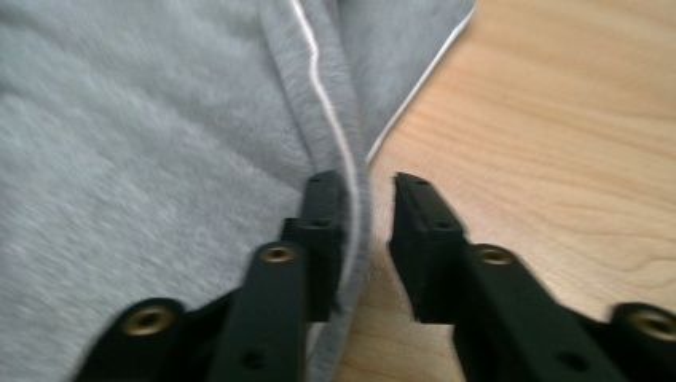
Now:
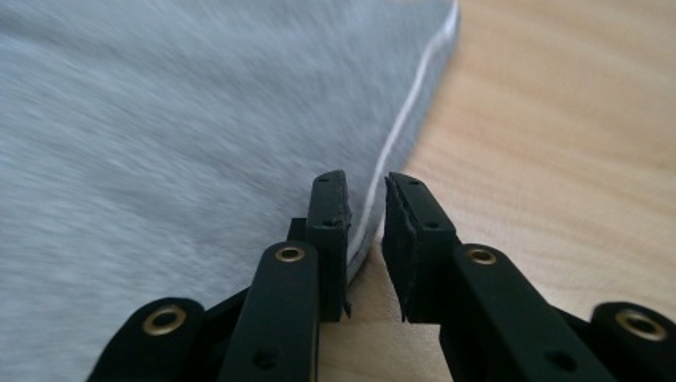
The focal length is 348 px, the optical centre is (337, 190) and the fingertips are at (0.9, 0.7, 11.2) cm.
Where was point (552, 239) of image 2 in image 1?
[580, 192]
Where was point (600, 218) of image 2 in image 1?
[625, 171]
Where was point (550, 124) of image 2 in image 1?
[570, 88]
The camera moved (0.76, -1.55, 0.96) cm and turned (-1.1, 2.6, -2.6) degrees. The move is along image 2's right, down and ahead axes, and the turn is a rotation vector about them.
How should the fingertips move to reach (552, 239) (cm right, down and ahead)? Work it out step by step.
Match in image 1: (580, 192)
Lens distortion: small
Without the rotation = (580, 192) rotated by (1.1, -2.6, 2.6) degrees = (557, 196)
Parallax in y = 196 - 239 = -43 px
Pixels from centre = 196 - 190 = 6 px
Depth = (focal length * move down - pixels from centre * move ahead) / parallax = (348 * (-1.55) - 6 * 0.96) / (-43) = (-539.4 - 5.76) / (-43) = -545.16 / (-43) = 12.7 cm
Right of the camera = (x - centre x) * depth / focal length = (552 - 337) * 12.7 / 348 = 7.8 cm
Down from the camera = (y - centre y) * depth / focal length = (239 - 190) * 12.7 / 348 = 1.8 cm
Offset = (right, down, depth) - fingertips = (7.8, 1.8, 12.7) - (0.9, 0.7, 11.2) = (6.9, 1.1, 1.5) cm
Is that point where the fingertips would close? no
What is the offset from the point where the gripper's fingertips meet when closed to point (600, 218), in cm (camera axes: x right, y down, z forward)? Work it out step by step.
Match in image 1: (625, 171)
Lens distortion: small
Without the rotation = (625, 171) rotated by (1.1, -2.6, 2.6) degrees = (600, 177)
Parallax in y = 177 - 218 = -41 px
Pixels from centre = 177 - 190 = -13 px
Depth = (focal length * move down - pixels from centre * move ahead) / parallax = (348 * (-1.55) - (-13) * 0.96) / (-41) = (-539.4 - (-12.48)) / (-41) = -526.92 / (-41) = 12.9 cm
Right of the camera = (x - centre x) * depth / focal length = (600 - 337) * 12.9 / 348 = 9.7 cm
Down from the camera = (y - centre y) * depth / focal length = (218 - 190) * 12.9 / 348 = 1.0 cm
Offset = (right, down, depth) - fingertips = (9.7, 1.0, 12.9) - (0.9, 0.7, 11.2) = (8.8, 0.3, 1.7) cm
Is that point where the fingertips would close? no
